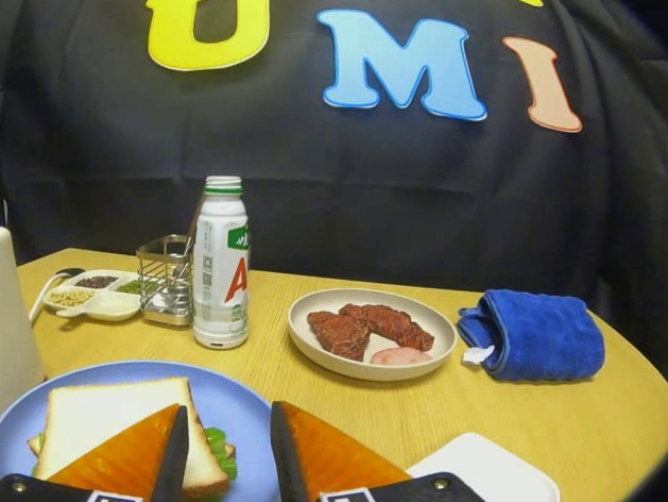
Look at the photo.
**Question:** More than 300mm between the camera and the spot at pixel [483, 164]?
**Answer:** yes

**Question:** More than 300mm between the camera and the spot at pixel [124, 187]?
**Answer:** yes

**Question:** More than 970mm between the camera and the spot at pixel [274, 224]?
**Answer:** no

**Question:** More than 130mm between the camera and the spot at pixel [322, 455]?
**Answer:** no

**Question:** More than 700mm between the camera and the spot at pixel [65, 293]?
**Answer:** no

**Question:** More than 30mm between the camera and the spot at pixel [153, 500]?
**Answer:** yes

